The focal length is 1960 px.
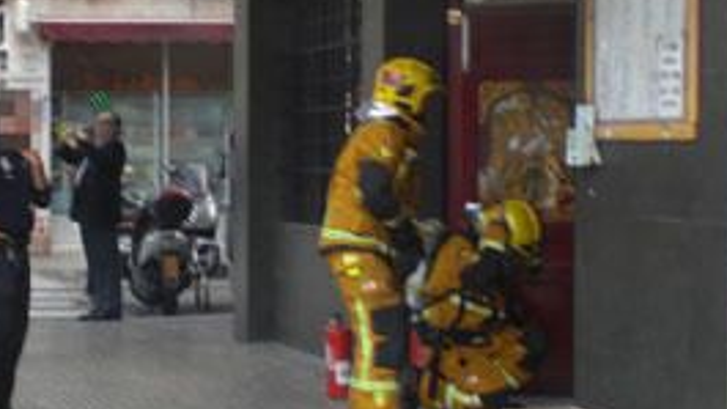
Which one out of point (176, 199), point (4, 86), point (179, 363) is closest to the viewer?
point (179, 363)

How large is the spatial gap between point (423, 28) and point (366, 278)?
7.12 feet

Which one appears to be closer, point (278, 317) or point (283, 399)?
point (283, 399)

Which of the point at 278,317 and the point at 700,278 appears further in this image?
the point at 278,317

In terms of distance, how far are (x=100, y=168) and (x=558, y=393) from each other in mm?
5951

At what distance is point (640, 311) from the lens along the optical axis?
8.32 metres

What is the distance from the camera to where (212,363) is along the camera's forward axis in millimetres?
13320

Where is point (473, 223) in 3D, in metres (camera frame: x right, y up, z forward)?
(0.60, -0.11, 10.80)

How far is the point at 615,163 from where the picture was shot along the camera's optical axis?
335 inches

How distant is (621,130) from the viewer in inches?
332

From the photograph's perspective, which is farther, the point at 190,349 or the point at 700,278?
the point at 190,349

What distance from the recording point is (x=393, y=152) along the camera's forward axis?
31.2 feet

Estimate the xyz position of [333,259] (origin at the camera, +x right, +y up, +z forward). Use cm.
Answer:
(-15, -27, 979)

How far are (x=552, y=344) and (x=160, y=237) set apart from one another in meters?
6.58

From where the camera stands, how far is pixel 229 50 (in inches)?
1031

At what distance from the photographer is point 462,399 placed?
34.8ft

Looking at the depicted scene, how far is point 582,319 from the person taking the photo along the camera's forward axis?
8.85 m

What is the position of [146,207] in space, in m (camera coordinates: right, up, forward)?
(-1.92, -0.02, 17.35)

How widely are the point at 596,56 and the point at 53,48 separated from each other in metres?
17.8

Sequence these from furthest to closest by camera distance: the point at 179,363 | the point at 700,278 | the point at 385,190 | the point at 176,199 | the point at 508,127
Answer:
the point at 176,199 → the point at 179,363 → the point at 508,127 → the point at 385,190 → the point at 700,278

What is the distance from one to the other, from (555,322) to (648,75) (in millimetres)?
3158

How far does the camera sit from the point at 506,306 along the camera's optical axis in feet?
35.1

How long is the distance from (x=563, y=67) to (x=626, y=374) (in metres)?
3.30
